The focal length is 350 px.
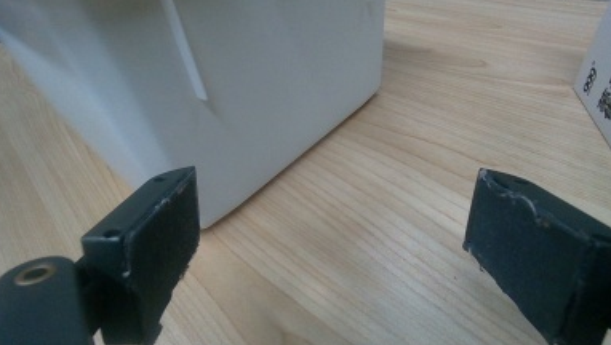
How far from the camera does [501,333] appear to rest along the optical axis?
12.0cm

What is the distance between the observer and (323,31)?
0.164 metres

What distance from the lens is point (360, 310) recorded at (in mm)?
132

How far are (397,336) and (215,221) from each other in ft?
0.315

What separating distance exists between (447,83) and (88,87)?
20.8 centimetres

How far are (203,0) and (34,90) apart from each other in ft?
0.976

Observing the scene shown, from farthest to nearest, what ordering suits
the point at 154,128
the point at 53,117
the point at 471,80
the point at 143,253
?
the point at 53,117 > the point at 471,80 > the point at 154,128 > the point at 143,253

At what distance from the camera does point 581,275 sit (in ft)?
0.206

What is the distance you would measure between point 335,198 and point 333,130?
2.22 inches

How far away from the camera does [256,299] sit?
0.460 feet

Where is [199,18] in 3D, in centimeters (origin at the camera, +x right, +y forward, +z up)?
(-3.6, 11.7, 5.2)

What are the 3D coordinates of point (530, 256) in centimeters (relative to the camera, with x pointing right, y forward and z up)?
(4.8, 7.5, -1.8)

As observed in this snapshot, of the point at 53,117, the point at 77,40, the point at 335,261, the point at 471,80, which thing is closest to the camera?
the point at 77,40

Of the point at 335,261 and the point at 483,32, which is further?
the point at 483,32

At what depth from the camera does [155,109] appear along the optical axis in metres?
0.122

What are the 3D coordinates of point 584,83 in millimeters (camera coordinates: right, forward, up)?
(157, 198, 50)

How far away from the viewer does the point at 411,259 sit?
14.4 centimetres

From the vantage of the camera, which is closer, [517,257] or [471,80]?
[517,257]

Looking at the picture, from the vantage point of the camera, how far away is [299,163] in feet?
0.642

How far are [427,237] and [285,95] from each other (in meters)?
0.091

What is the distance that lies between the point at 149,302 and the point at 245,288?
0.079m

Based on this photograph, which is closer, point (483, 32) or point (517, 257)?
point (517, 257)

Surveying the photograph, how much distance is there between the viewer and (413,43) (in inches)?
11.11
